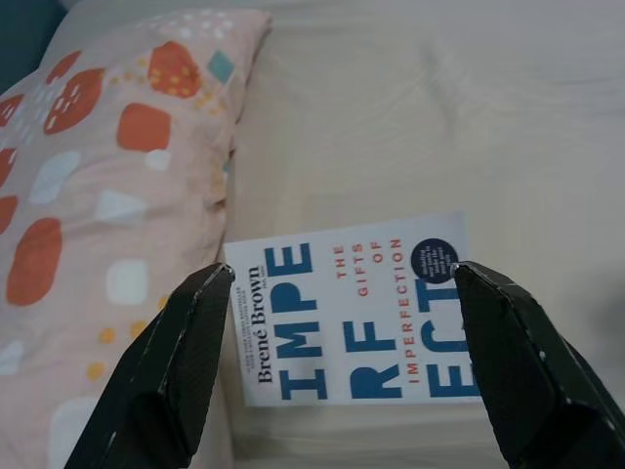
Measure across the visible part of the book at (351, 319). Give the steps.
Actual size: about 14.5 cm
Edges: (344, 228), (358, 406)
Size in pixels = sqrt((358 - 344)^2 + (406 - 228)^2) = 179 px
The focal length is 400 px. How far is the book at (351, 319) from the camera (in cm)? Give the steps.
Distance from the camera = focal length * actual size / size in pixels = 400 * 14.5 / 179 = 32.4 cm
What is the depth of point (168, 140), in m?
0.39
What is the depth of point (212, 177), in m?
0.41
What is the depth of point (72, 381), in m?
0.29
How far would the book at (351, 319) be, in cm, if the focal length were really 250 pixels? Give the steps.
Distance from the camera = focal length * actual size / size in pixels = 250 * 14.5 / 179 = 20.3 cm
